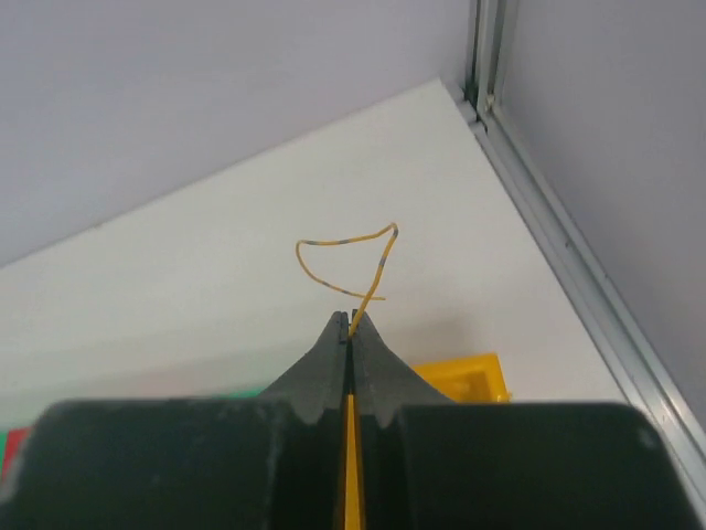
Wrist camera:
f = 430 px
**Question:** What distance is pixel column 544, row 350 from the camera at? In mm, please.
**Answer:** That's 337 millimeters.

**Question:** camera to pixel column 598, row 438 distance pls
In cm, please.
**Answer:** The depth is 3.2 centimeters.

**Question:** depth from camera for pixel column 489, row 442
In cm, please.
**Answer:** Pixel column 489, row 442 sits about 3.2 centimeters away.

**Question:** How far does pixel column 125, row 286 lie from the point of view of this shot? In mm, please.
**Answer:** 435 millimeters or so.

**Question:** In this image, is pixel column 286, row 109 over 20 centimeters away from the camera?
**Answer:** Yes.

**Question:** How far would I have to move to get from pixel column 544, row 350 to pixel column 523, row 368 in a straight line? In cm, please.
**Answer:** Close to 2.2 centimeters.

